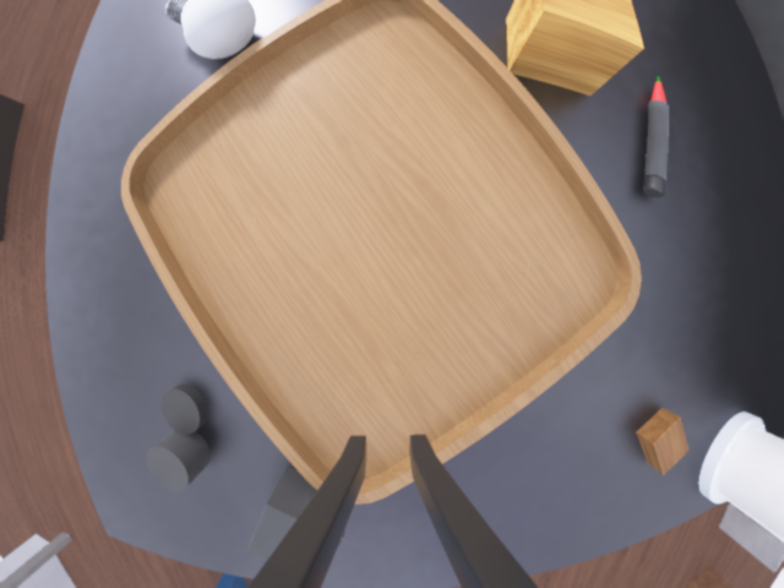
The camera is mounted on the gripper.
- Which direction, up or down in its own view, must the hand go to point right at the block at (663, 440)? Return JSON.
- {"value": "down"}
- Which direction, up or down in its own view, must the hand go to point right at the bulb at (214, 25)? Return JSON.
- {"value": "up"}
- Which direction, up or down in its own view, must the hand go to point right at the marker at (657, 145)? Return JSON.
- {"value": "up"}
- Which direction, up or down in its own view, must the hand go to point right at the tray at (377, 235)? Return JSON.
- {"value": "up"}
- Which direction, up or down in its own view, must the hand go to point right at the block at (571, 41)? Return JSON.
- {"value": "up"}
- Which direction, up or down in its own view, must the hand go to point right at the spot at pixel (358, 101)? Return JSON.
- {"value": "up"}
- How big is the gap between the gripper tips and the spot at pixel (673, 512) (mm)? Return JSON.
- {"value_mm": 299}
